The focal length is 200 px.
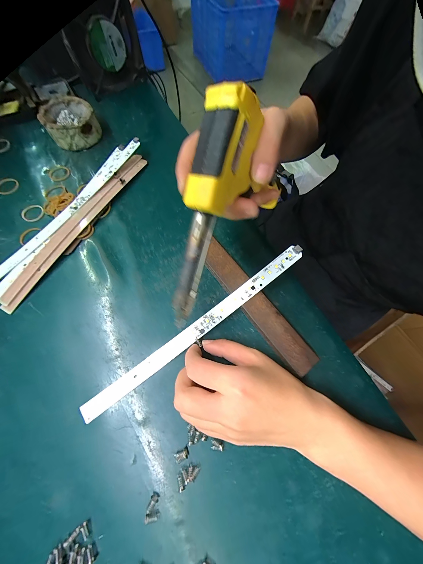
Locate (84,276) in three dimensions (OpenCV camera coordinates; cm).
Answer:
(-16.4, -0.7, 25.4)

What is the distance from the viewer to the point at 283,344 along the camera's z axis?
0.677ft

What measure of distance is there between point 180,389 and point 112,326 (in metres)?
0.116

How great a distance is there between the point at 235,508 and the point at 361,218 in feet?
1.019

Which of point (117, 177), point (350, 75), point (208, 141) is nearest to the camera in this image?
point (208, 141)

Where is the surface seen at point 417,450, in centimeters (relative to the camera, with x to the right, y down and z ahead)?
(16.6, 13.5, 15.8)

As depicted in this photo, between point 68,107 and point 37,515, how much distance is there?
1.852ft

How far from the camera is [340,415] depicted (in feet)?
0.534

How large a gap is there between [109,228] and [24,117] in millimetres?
327

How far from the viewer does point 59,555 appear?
0.517ft

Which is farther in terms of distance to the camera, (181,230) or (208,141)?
(181,230)

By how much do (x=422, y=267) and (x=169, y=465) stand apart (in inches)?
11.66

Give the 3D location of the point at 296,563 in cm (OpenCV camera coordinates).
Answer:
(6.9, 22.9, 16.0)

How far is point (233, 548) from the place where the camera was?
16.3 centimetres

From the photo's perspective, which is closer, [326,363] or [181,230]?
[326,363]

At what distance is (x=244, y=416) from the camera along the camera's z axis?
0.473 feet

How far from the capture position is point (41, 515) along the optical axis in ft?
0.552

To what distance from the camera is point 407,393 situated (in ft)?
2.330

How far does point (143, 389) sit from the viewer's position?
20.4cm

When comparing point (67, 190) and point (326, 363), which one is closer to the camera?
point (326, 363)

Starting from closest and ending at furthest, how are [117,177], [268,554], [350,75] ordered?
[268,554] < [350,75] < [117,177]

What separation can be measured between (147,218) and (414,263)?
1.022 ft

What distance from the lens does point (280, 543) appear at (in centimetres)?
16.4
